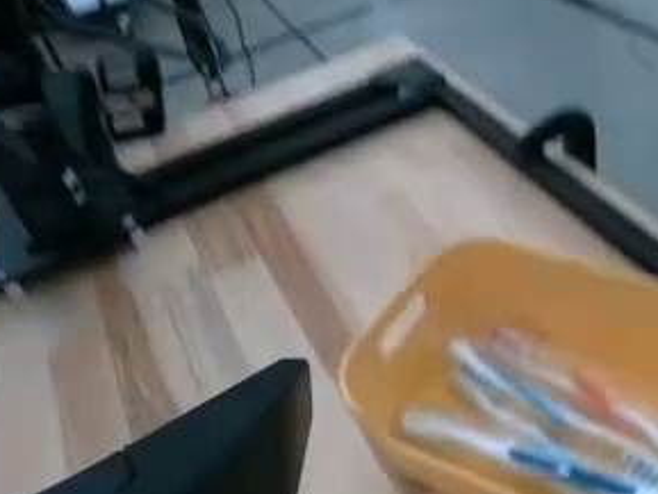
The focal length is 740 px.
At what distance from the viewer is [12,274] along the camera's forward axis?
2.120 ft

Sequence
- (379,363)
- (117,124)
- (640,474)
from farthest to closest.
1. (117,124)
2. (379,363)
3. (640,474)

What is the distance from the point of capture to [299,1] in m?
3.507

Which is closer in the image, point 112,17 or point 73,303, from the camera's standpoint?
point 112,17

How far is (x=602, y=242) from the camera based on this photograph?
534 millimetres

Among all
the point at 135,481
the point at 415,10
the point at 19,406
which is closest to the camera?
the point at 135,481

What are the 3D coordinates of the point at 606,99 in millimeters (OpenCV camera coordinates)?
(929, -496, 2369)

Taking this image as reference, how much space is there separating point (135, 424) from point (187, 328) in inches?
3.44

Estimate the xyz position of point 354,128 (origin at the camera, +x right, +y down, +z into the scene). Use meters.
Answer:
(0.027, -0.114, 0.724)

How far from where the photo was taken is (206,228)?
2.202 feet

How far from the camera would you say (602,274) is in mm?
407

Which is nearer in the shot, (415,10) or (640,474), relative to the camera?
(640,474)

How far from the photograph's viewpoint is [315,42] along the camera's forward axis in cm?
313.3

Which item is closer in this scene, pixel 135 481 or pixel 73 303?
pixel 135 481

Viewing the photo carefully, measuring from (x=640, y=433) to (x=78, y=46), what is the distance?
392 mm

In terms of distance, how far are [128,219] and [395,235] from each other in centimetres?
23.7

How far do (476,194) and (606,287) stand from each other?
22.2cm

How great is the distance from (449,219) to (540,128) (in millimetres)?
111

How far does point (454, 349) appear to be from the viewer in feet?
1.464

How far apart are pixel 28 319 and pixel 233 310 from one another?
174 millimetres

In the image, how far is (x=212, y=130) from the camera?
2.549 ft

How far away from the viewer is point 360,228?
620 mm

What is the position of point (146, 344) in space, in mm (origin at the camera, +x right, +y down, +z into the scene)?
(-132, 73, 574)
